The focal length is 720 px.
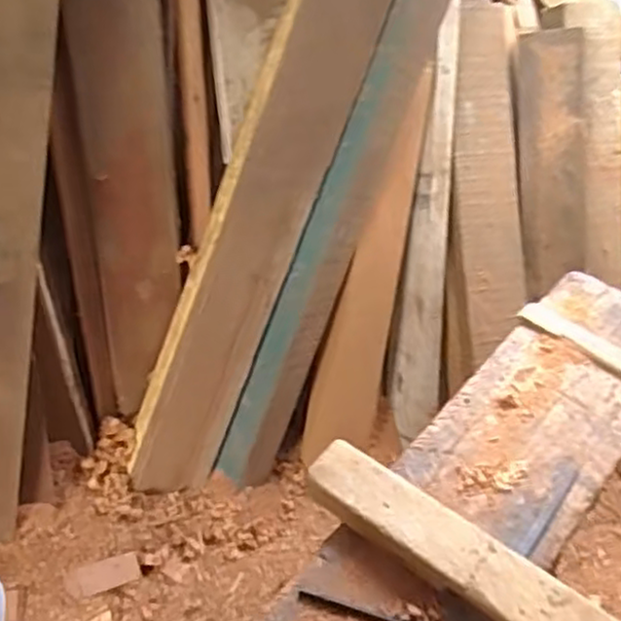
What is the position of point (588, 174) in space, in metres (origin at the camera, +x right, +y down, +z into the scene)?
(0.521, -0.256, 1.357)

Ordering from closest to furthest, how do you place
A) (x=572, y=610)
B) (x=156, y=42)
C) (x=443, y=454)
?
(x=572, y=610), (x=443, y=454), (x=156, y=42)

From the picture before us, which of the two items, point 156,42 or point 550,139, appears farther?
point 550,139

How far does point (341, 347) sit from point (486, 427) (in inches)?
21.15

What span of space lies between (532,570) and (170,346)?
0.592 meters

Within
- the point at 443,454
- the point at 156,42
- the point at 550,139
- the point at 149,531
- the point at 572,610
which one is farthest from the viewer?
the point at 550,139

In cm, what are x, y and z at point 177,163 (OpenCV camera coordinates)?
(-18.5, -20.5, 98.9)

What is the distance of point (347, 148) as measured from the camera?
41.57 inches

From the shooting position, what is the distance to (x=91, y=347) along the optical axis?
1.057 m

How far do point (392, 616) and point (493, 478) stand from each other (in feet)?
0.636

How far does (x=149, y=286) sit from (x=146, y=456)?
0.268 meters

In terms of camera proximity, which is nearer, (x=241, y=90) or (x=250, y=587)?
(x=241, y=90)

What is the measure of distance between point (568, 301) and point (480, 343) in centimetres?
32.0

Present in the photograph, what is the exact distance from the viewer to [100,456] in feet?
3.582

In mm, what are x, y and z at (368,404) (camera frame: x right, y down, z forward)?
(107, 174, 1364)

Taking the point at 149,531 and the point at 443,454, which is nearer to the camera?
the point at 443,454

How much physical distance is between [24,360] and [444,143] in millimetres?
761

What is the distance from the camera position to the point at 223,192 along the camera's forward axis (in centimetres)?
100.8

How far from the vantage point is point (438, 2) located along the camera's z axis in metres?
1.095

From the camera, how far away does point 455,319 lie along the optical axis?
1314 millimetres

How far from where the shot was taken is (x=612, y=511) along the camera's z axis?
136.9 cm

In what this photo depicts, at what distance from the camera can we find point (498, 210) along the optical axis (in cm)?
129.3

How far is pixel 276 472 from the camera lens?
1302mm
